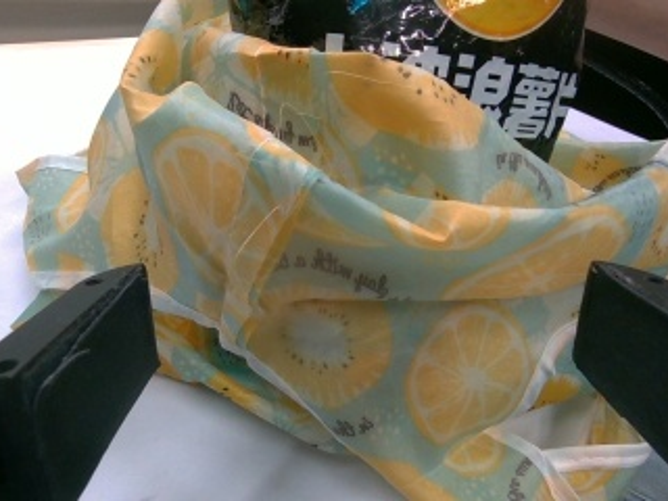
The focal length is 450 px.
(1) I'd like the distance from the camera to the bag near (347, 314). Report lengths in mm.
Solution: Roughly 126 mm from the viewpoint.
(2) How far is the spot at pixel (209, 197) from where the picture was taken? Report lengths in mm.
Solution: I'd say 114 mm.
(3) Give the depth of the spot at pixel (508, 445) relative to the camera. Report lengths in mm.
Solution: It's 153 mm away.
